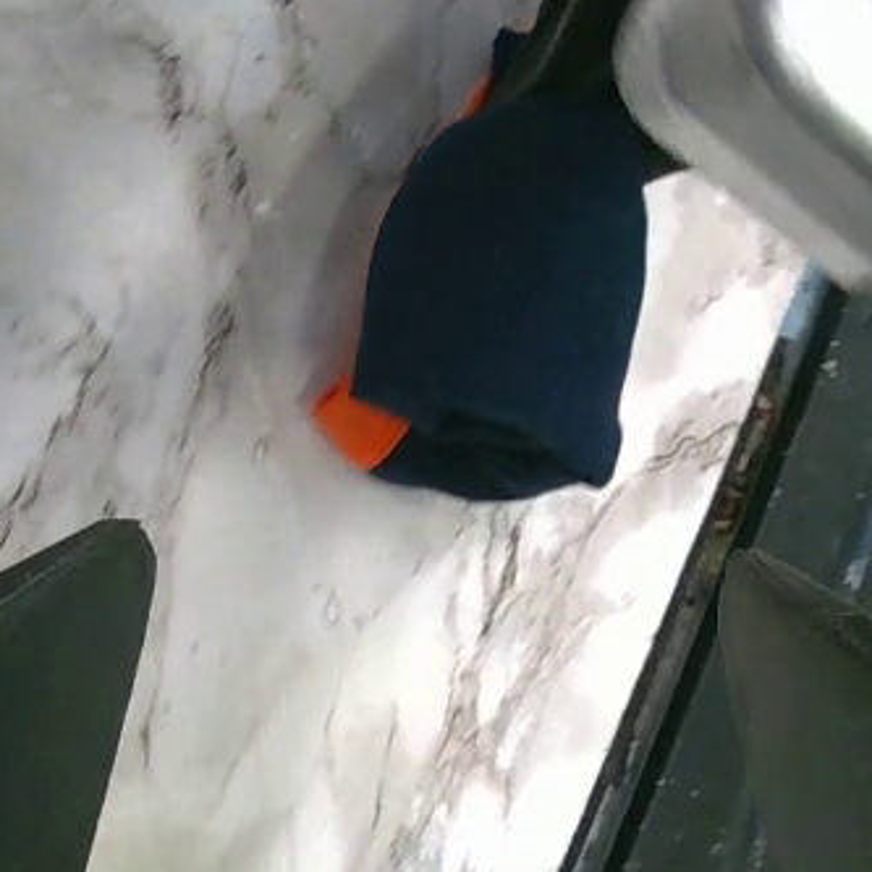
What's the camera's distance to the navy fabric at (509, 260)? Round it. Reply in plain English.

The navy fabric at (509, 260) sits about 20 centimeters away.

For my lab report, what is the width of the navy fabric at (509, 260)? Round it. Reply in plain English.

I'd say 6 centimeters.

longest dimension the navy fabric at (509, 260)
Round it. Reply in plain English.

Approximately 9 centimeters.

